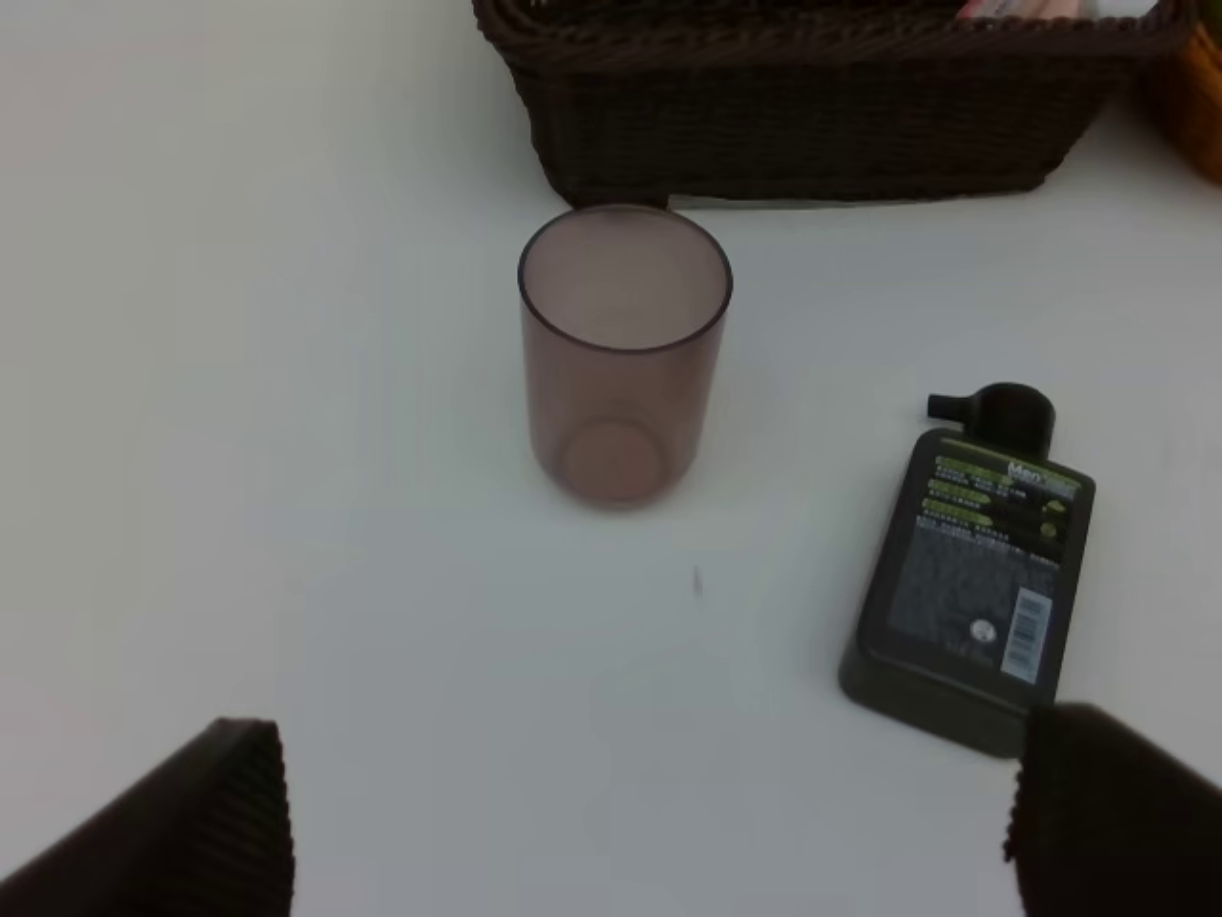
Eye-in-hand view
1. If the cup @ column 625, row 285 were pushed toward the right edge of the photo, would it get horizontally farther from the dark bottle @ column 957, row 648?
No
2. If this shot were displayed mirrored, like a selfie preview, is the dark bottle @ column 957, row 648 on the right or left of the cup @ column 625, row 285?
Left
